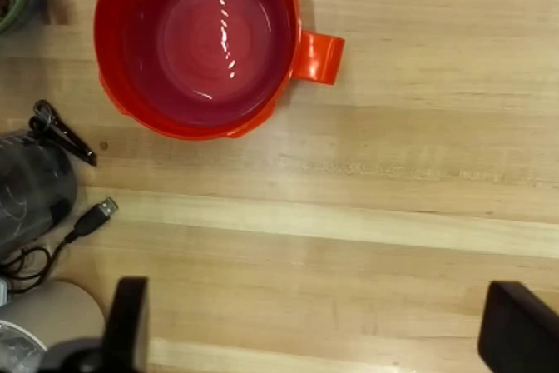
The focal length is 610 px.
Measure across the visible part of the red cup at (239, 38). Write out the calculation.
Real size ≈ 16.5 cm
Endpoints: (94, 38), (340, 38)
Size in the image = 340 - 94 = 246 px
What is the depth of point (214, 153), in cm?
49.7
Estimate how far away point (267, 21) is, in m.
0.455
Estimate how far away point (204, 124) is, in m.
0.443
